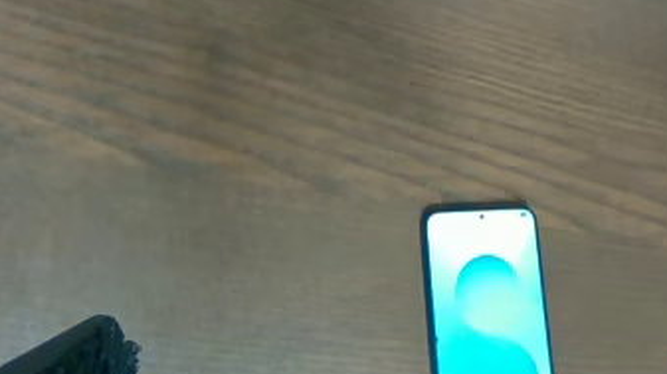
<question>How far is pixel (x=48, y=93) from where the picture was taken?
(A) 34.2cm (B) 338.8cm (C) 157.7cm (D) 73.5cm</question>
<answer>A</answer>
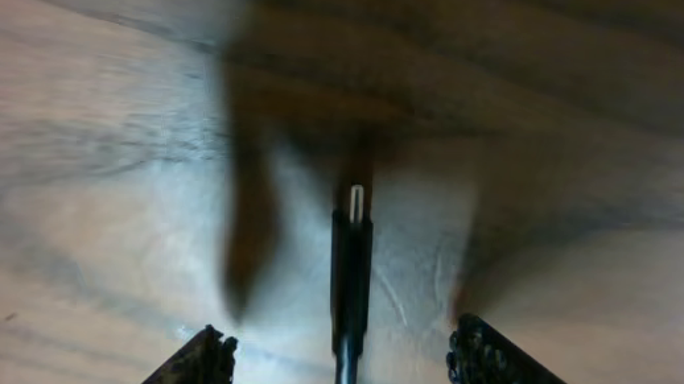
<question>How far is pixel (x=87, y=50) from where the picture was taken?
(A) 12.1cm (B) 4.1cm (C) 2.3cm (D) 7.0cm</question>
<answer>D</answer>
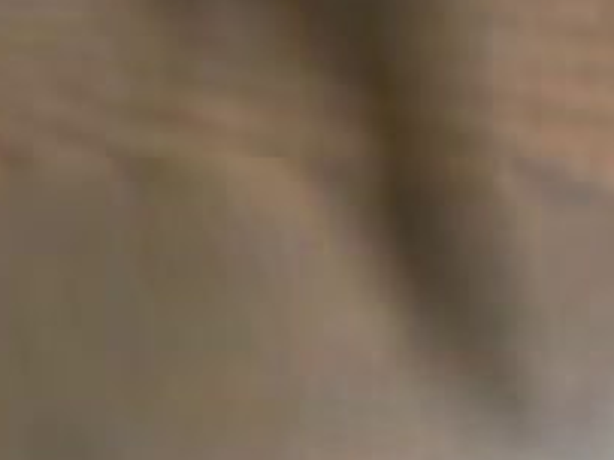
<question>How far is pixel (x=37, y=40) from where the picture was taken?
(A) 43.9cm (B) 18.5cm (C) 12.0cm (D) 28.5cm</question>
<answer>A</answer>
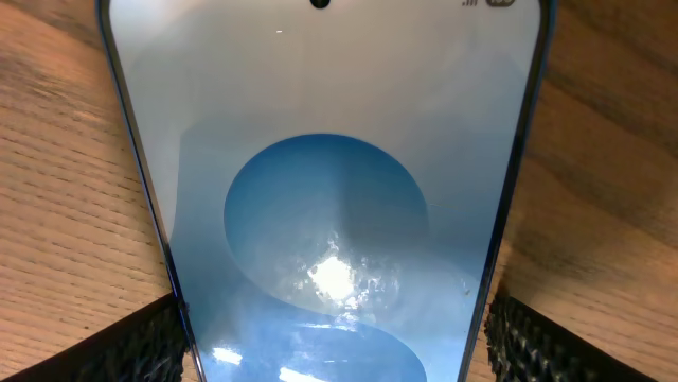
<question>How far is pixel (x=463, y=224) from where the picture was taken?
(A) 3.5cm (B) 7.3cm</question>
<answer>B</answer>
